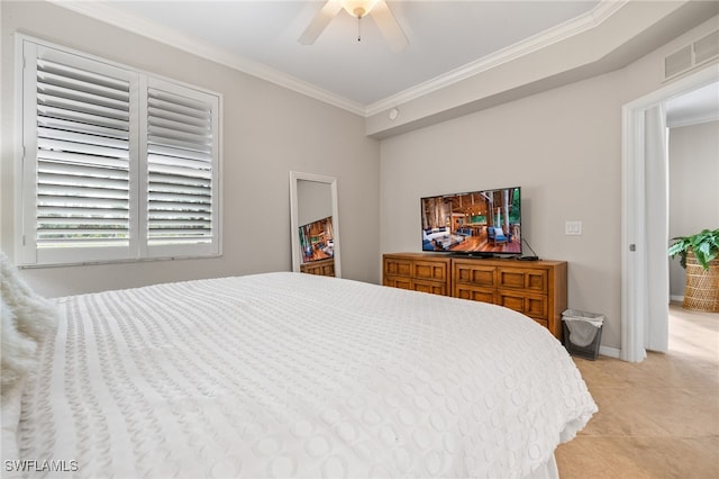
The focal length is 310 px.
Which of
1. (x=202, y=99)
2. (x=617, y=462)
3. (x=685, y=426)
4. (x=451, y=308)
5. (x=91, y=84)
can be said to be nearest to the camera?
(x=451, y=308)

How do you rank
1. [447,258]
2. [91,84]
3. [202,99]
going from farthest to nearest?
[447,258], [202,99], [91,84]

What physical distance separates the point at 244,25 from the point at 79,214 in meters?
1.87

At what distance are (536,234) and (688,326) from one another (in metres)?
2.14

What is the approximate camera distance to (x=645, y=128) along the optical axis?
2750 mm

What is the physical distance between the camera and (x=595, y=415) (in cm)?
184

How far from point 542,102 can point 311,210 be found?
2.55 meters

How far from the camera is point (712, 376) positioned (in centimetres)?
229

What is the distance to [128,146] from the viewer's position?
7.93 ft

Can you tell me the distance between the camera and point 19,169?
202 centimetres

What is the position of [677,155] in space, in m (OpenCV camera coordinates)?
(4.61, -1.21, 4.55)

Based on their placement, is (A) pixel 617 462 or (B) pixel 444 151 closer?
(A) pixel 617 462

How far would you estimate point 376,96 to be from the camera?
12.5 ft

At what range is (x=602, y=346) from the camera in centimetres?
274

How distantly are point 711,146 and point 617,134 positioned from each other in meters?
3.24

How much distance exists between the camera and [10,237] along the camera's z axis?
2002mm

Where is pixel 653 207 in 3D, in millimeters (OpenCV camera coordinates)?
(2589, -282, 2773)

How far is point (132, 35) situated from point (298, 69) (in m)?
1.36

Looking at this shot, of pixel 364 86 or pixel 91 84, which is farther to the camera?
pixel 364 86

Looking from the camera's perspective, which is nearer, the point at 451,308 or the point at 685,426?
the point at 451,308

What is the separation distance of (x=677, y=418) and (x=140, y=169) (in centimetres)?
393

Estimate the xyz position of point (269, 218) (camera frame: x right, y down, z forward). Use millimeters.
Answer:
(-937, -215, 3262)

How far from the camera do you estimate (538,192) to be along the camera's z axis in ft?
10.1
